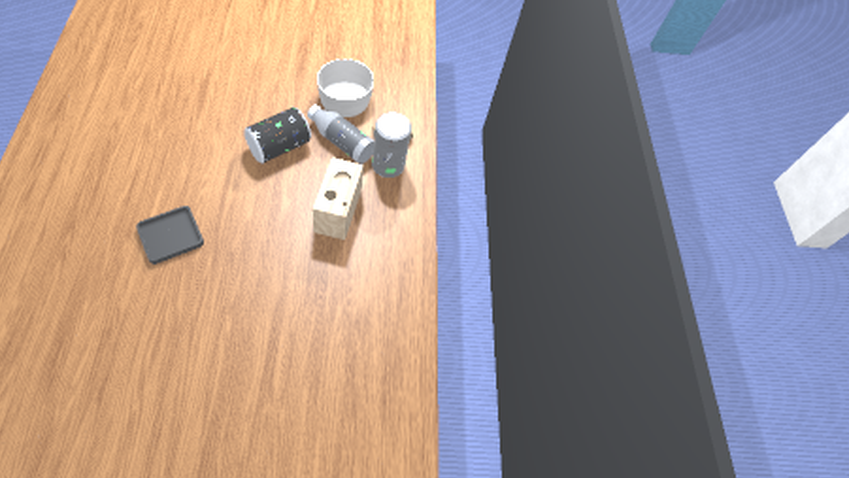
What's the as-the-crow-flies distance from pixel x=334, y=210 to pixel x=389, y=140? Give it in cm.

16.4 cm

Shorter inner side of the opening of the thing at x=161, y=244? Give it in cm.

8.0 cm

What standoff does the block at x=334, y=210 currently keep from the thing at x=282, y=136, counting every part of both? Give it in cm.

9.1 cm

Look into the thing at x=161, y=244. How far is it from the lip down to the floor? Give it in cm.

0.9 cm

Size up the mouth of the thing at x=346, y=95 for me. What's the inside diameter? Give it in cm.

11.3 cm

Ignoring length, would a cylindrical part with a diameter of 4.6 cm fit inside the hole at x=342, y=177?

no

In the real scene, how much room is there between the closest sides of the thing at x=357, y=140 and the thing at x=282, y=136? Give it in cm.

2.4 cm

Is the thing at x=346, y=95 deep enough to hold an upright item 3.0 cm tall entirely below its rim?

yes

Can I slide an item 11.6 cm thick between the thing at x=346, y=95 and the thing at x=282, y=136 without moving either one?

no

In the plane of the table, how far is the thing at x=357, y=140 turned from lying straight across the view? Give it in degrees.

39°

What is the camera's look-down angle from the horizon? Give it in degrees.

58°

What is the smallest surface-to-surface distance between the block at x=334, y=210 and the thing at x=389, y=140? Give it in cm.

4.8 cm

